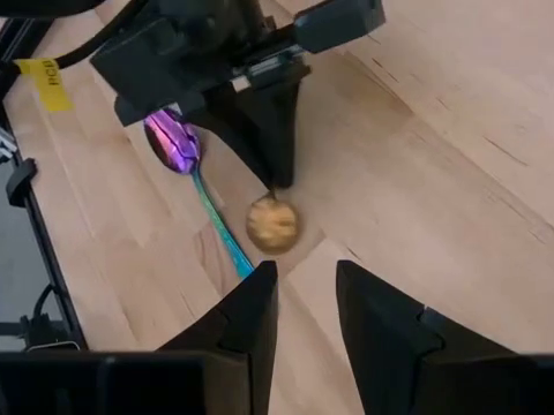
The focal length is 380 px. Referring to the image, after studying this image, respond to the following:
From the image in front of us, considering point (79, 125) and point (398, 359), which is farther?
point (79, 125)

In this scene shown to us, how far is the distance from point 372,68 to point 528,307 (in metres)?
0.169

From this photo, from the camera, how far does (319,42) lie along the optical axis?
0.192 m

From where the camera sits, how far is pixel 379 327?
76mm

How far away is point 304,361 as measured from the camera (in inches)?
9.23

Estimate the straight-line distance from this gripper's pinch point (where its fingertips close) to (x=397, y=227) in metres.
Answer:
0.129

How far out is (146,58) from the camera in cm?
17.8

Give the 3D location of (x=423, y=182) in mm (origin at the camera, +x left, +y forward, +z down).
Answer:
(-86, 220, -15)

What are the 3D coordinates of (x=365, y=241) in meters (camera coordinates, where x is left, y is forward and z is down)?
(-0.054, 0.230, 0.021)

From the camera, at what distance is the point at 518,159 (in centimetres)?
19.7

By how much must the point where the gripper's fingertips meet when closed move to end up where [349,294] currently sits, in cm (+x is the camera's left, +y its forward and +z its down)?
(-0.7, -1.7, 0.2)

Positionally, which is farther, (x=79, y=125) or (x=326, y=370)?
(x=79, y=125)

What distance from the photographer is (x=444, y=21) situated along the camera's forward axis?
0.762ft

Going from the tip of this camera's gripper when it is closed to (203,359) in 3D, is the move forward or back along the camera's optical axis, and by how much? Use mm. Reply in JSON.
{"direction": "back", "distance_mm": 74}

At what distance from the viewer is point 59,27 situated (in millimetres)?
490

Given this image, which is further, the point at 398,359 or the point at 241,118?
the point at 241,118

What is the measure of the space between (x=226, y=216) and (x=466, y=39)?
198 millimetres

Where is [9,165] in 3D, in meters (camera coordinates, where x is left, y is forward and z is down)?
(0.347, 0.483, -0.055)

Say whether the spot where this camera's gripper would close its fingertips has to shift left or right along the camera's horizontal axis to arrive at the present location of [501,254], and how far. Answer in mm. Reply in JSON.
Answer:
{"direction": "right", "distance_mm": 106}

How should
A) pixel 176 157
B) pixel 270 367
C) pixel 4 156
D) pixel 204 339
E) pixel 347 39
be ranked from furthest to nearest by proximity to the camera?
pixel 4 156, pixel 176 157, pixel 347 39, pixel 270 367, pixel 204 339

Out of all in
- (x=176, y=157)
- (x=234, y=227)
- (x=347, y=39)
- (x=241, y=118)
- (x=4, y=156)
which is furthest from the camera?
(x=4, y=156)

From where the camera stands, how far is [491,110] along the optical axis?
209 millimetres

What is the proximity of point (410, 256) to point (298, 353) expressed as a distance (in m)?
0.093

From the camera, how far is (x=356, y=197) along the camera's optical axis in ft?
0.783

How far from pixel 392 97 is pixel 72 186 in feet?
1.118

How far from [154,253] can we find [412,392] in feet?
0.943

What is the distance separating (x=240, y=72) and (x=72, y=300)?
28.9cm
